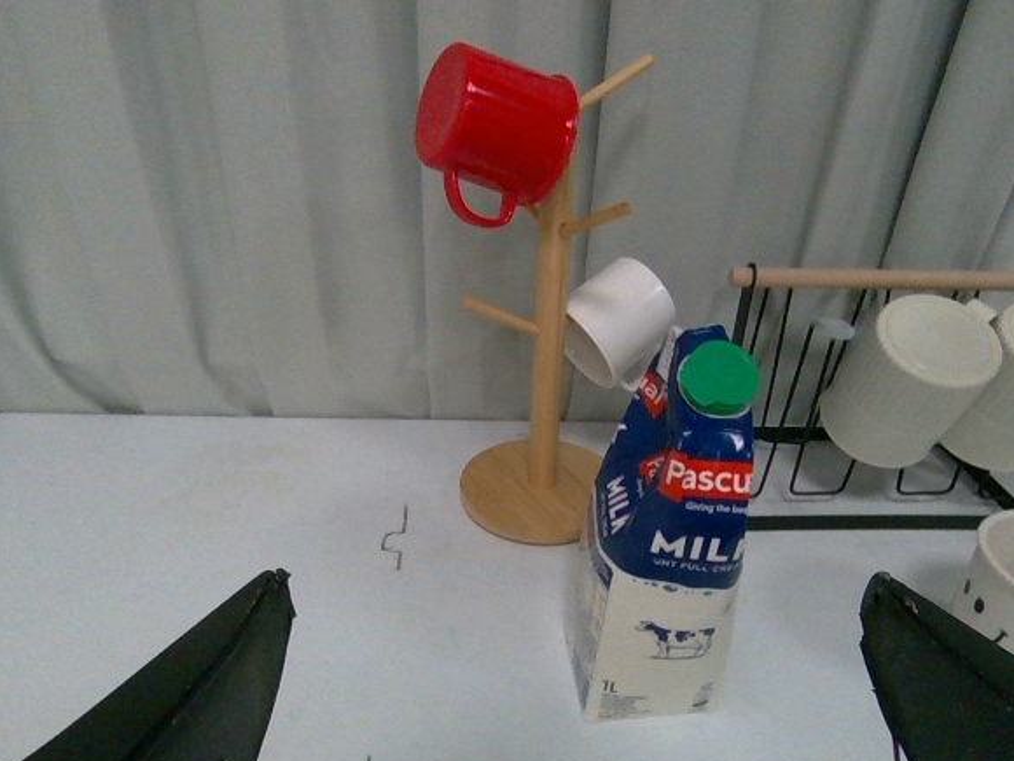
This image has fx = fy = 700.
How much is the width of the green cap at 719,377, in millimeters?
31 millimeters.
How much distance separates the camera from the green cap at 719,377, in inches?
11 inches.
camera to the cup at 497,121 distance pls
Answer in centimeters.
36 centimeters.
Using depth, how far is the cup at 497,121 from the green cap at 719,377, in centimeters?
18 centimeters.
